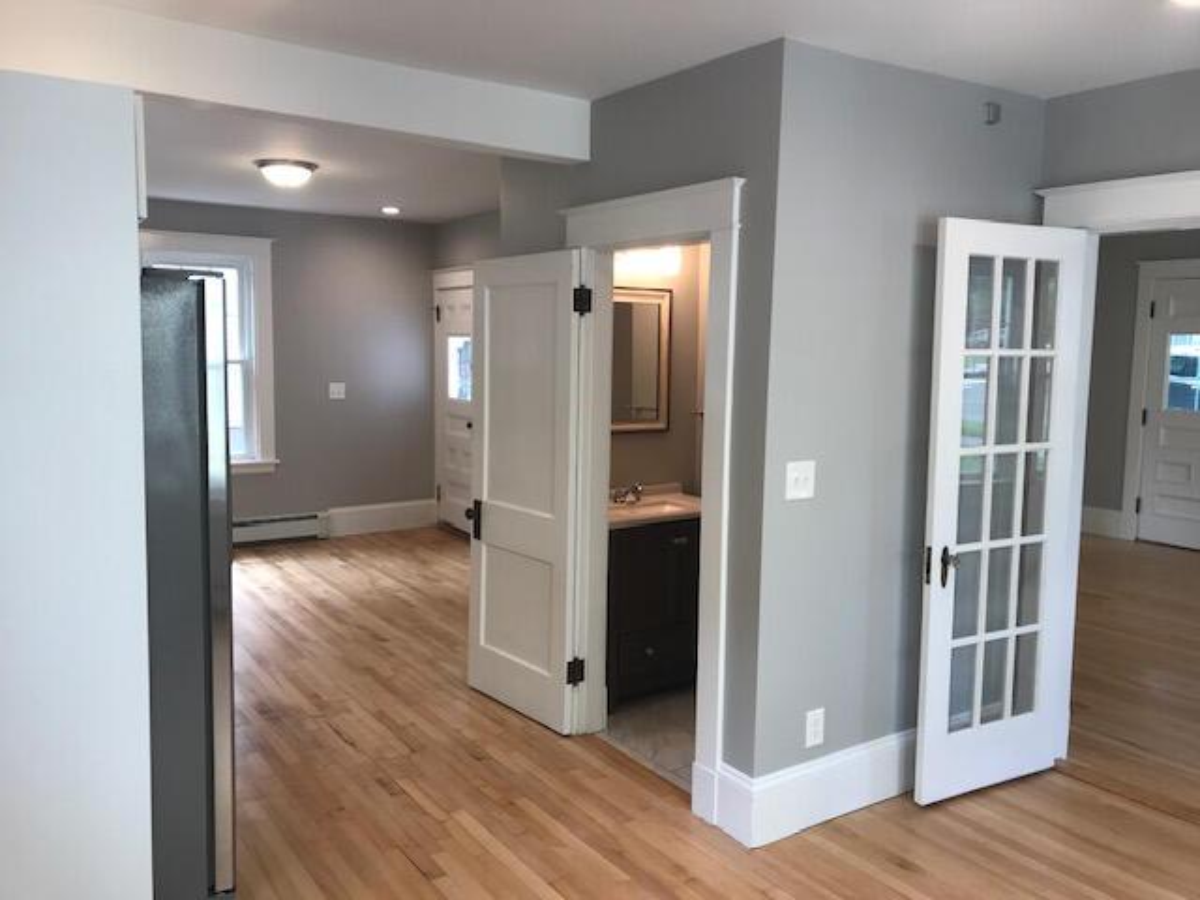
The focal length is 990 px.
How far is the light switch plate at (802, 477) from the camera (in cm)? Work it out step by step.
Endpoints: (800, 460), (800, 500)
Real span ≈ 12.6 cm
Apparent span = 500 - 460 = 40 px
Depth = focal length · real span / apparent span = 990 · 12.6 / 40 = 311.9 cm
